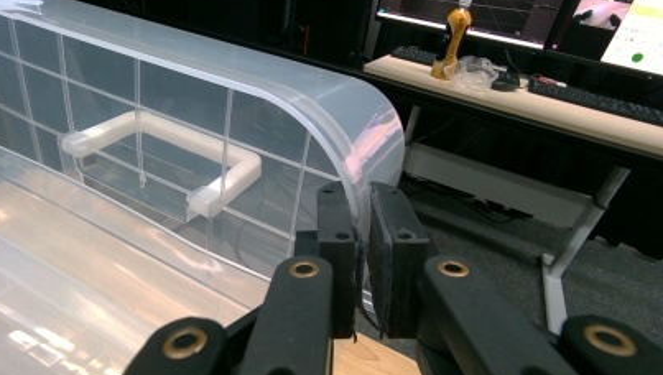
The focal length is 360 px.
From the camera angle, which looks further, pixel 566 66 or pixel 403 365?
pixel 566 66

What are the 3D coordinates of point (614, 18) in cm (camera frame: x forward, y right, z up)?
(109.5, 86.8, 51.8)

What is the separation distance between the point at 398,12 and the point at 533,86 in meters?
0.549

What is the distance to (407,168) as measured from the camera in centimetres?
159.7

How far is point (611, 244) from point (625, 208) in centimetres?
22.4

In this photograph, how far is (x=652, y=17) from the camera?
105.9cm

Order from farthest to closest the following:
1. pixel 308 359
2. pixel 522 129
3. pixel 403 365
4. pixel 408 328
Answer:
1. pixel 522 129
2. pixel 403 365
3. pixel 408 328
4. pixel 308 359

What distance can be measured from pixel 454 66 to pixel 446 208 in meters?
0.960

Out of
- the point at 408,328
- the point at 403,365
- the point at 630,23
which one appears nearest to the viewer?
the point at 408,328

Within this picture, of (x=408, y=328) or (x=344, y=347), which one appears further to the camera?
(x=344, y=347)

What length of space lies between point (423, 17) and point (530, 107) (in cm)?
57.5

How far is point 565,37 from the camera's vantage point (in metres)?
1.167

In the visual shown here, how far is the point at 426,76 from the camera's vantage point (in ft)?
3.471

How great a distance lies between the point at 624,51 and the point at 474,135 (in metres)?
0.612

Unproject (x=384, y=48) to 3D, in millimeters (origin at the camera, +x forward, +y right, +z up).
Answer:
(1442, 213, 562)

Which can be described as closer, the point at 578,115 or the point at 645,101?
the point at 578,115

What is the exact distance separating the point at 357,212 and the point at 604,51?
1.425 metres

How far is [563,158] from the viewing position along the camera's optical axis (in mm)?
1599

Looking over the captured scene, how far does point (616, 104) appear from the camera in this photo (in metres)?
1.094

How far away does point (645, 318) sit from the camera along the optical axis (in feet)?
4.592

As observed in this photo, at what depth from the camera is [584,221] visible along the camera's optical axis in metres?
1.331

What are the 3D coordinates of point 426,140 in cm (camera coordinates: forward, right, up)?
(167.2, 44.5, 21.9)

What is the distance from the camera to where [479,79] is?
100.6 cm
